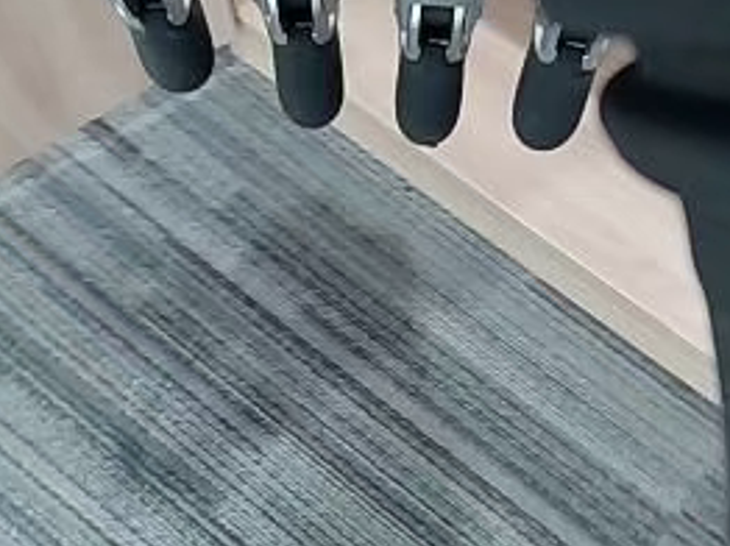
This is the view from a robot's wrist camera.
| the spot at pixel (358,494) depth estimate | 59 centimeters |
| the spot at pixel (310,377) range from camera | 61 centimeters |
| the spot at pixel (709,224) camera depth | 7 centimeters |
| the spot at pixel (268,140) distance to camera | 66 centimeters |
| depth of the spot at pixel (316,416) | 60 centimeters |
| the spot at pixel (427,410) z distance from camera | 61 centimeters |
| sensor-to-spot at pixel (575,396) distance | 61 centimeters |
